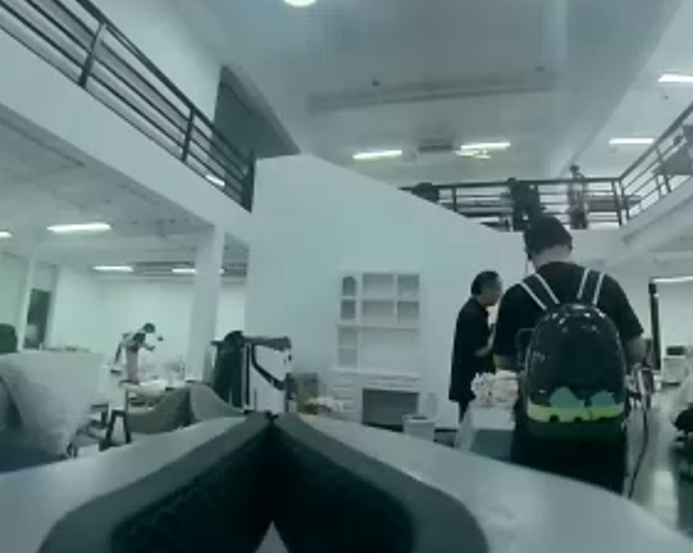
Is the spot at pixel <304, 80> in front of the spot at pixel <141, 97>, as seen from the camera? Yes or no?
Answer: no
Depth to the spot at pixel <67, 329>, please. (Unit: feet)
Answer: 25.0 ft
So how far is the spot at pixel <556, 45> from the spot at pixel <267, 223>, in feet?
Answer: 24.7 ft
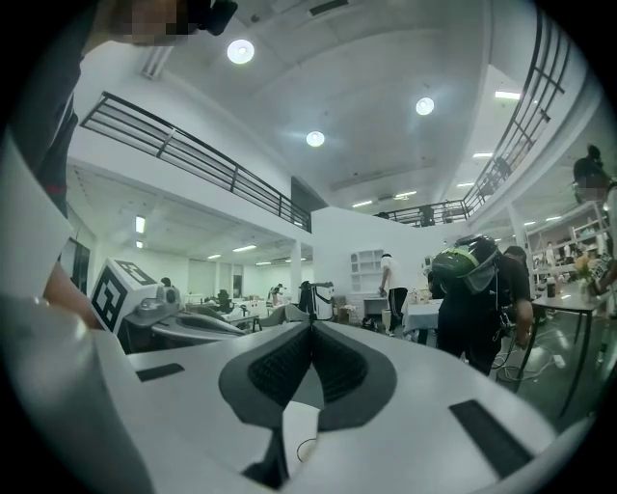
Is the spot at pixel <434, 187> in front of the spot at pixel <339, 265>, as seen from the camera? Yes or no?
Answer: no
Depth to the spot at pixel <356, 223>, please. (Unit: feet)
Answer: 18.1 ft
So how far is the spot at pixel <339, 265> from the spot at pixel <356, 223>, in feet?
Answer: 5.8 ft
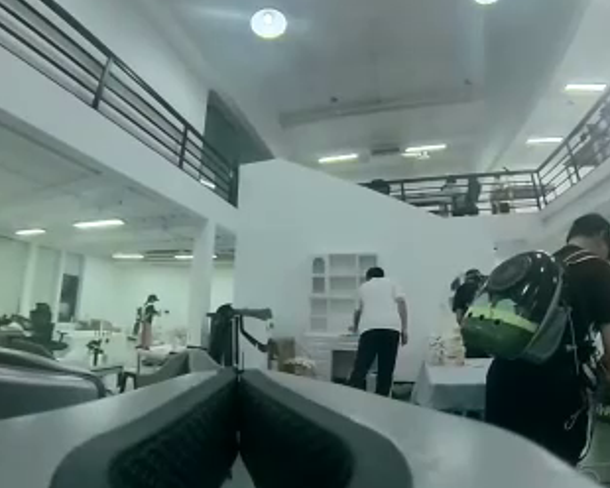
Is the spot at pixel <105, 12> in front of the spot at pixel <189, 58>, as seen from the camera? Yes or no?
Answer: yes
Depth to the spot at pixel <272, 44>, please. (Unit: feet)
Answer: 19.4 ft
So how far is the spot at pixel <105, 12> from the spot at pixel <56, 113>, in feet?
Answer: 7.3 ft
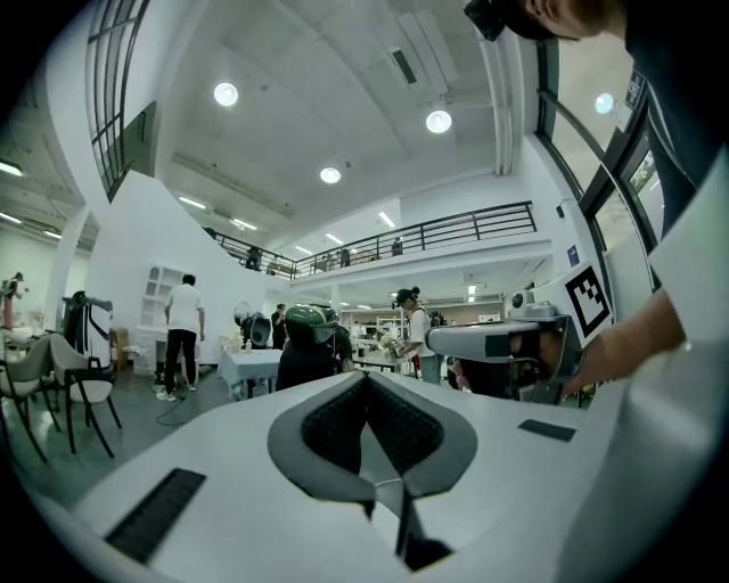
Is the spot at pixel <300, 155> in front of the spot at pixel <508, 251>, as seen from the camera? Yes or no?
Answer: no
Depth to the spot at pixel <433, 254>, please. (Unit: feet)
Answer: 15.7 ft
So how far is the spot at pixel <433, 254> from the spot at pixel <447, 195>, in feet?
Answer: 9.0 ft
